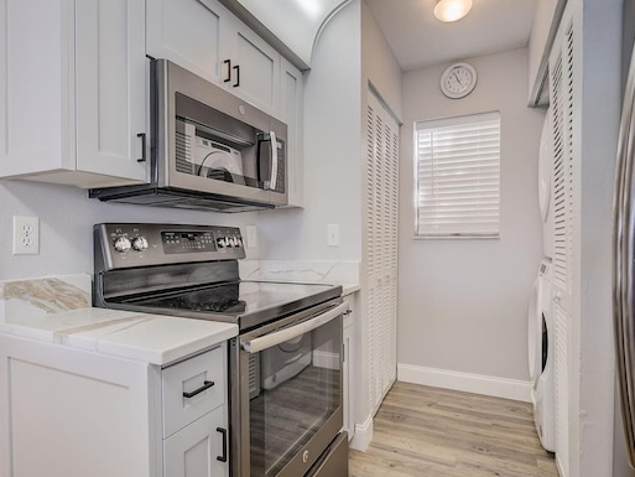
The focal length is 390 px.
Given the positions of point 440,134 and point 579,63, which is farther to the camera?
point 440,134

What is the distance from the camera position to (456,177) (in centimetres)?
300

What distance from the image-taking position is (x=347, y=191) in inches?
85.0

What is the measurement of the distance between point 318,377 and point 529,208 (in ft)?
6.64

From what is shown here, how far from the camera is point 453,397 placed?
286 centimetres

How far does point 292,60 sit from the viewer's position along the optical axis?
2.14m

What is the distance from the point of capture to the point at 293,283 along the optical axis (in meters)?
2.09

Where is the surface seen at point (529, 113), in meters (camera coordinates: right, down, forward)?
(1.49, -0.88, 2.77)

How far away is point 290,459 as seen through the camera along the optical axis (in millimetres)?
1382

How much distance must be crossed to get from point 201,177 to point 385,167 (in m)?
1.56

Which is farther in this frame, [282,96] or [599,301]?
[282,96]

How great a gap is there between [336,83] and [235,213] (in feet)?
3.02

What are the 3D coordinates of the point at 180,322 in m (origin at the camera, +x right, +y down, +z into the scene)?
(-0.40, 0.25, 1.14)

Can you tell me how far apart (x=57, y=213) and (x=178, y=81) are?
24.4 inches

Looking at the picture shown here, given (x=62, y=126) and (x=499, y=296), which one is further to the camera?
(x=499, y=296)

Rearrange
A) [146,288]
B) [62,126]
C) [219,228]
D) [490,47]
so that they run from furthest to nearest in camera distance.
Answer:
[490,47] → [219,228] → [146,288] → [62,126]

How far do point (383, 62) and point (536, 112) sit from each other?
114 centimetres

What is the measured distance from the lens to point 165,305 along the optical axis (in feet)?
4.44

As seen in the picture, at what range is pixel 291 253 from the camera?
7.59ft

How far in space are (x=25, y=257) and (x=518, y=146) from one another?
2.92 metres

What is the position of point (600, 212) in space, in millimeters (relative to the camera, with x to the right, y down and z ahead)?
(852, -78, 1187)

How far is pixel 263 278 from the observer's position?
234 centimetres

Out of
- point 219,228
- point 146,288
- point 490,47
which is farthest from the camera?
point 490,47
